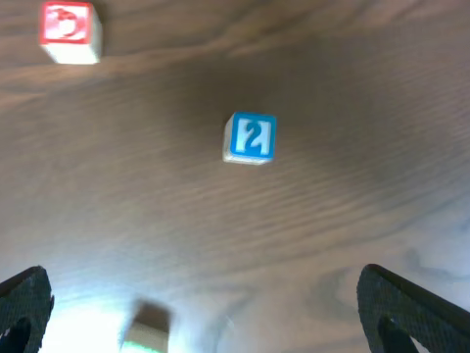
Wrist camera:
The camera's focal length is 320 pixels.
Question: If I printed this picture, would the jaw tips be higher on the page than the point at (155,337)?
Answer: Yes

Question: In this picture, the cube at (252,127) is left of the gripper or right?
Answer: Right

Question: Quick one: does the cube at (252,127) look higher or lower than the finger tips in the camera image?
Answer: Higher

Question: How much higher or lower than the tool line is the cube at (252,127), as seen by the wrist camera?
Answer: Up by 0.012 m

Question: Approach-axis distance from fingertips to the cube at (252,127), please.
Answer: 0.134 m

